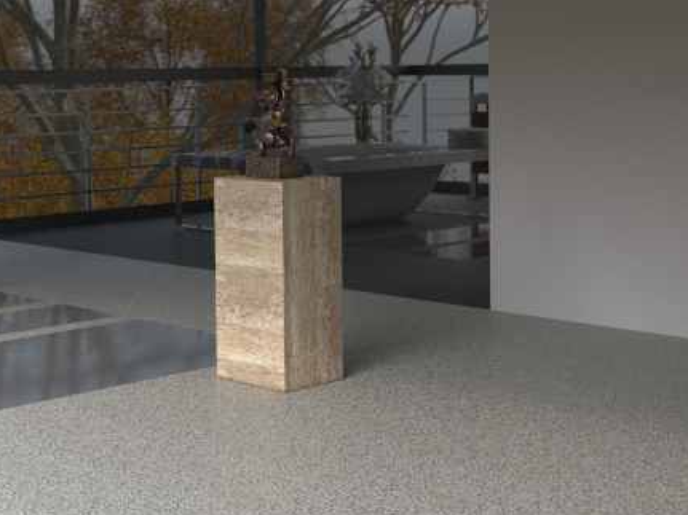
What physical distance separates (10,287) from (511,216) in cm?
248

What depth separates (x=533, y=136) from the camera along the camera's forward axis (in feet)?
20.1

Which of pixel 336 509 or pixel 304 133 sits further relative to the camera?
pixel 304 133

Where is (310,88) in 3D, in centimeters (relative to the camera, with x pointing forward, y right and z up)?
(694, -16, 83)

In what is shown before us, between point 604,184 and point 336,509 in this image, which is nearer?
point 336,509

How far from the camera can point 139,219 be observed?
7.91 m

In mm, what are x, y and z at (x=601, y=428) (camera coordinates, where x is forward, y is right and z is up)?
(4355, 744, -493)

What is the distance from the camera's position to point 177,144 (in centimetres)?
763

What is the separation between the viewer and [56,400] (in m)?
4.59

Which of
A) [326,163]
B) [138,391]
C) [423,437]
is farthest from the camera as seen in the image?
[326,163]

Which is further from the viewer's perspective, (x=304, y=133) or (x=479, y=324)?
(x=304, y=133)

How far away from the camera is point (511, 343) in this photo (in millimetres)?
5619

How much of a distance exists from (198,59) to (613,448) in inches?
156

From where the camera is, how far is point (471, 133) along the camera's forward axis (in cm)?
633

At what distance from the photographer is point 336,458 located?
3979 mm

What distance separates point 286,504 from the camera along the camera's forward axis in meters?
3.56

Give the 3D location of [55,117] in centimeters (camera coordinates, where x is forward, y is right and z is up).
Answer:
(835, -173, 84)

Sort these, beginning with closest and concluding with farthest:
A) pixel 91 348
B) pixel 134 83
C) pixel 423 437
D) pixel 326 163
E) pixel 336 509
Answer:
pixel 336 509
pixel 423 437
pixel 91 348
pixel 326 163
pixel 134 83

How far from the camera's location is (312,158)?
6.98 meters

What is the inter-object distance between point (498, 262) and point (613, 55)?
41.5 inches

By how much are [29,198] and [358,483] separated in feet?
17.5

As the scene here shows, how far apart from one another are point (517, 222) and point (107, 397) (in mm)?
2272

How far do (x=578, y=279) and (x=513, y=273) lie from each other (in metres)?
0.32
